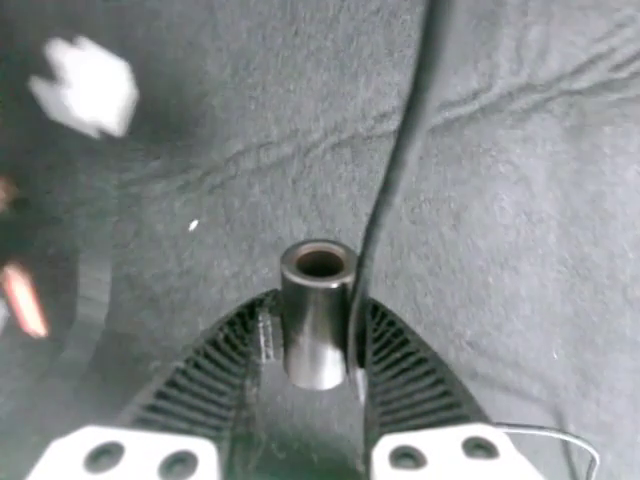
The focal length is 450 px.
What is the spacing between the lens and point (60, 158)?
0.615 ft

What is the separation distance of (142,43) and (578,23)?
6.09 inches

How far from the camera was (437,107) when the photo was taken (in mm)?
174

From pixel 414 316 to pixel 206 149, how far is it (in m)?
0.12

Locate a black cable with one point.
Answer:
(400, 150)

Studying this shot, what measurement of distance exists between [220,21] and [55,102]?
7.3 centimetres

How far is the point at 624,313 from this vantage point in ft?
0.70

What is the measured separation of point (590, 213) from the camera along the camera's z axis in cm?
19.2

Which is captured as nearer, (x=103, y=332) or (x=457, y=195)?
(x=457, y=195)

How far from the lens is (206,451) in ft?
0.24

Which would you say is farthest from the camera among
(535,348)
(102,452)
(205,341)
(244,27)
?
(535,348)

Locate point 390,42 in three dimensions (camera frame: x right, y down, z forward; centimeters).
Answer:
(2.1, -7.1, 16.2)

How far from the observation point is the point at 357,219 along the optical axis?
0.646 ft

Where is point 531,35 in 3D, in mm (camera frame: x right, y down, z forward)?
(71, -73, 161)

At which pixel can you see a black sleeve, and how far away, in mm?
(317, 320), 110 mm

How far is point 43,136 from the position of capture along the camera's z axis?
0.600 ft

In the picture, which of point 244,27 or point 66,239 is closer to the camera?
point 244,27

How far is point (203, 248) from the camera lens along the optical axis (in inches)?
8.11

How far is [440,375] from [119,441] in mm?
61
